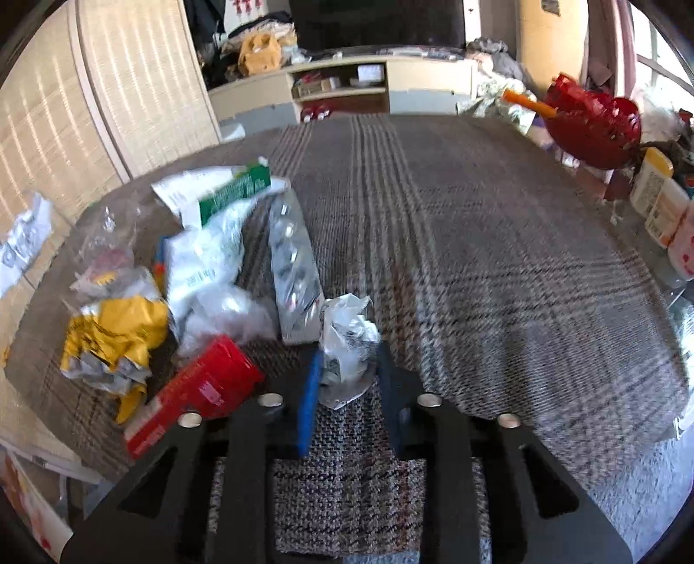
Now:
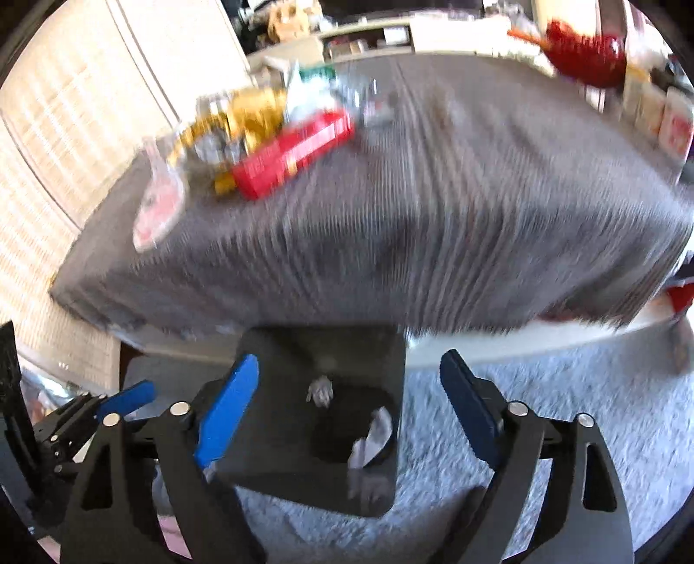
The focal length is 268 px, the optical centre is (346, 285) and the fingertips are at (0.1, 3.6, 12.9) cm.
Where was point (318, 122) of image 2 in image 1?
[202, 380]
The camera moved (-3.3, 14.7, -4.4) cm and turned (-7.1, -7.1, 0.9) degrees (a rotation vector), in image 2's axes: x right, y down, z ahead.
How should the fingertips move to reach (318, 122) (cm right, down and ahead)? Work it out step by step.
In image 1: (202, 380)
Lens distortion: too large to triangulate
Depth by eye ≈ 16.3 cm
Right of the camera ≈ -2.0 cm
Down from the camera ≈ -11.4 cm
Offset = (right, down, depth) - fingertips = (-2.0, -11.4, 16.3) - (0.1, 3.6, 12.9) = (-2.1, -15.0, 3.4) cm
Between the fingers? no
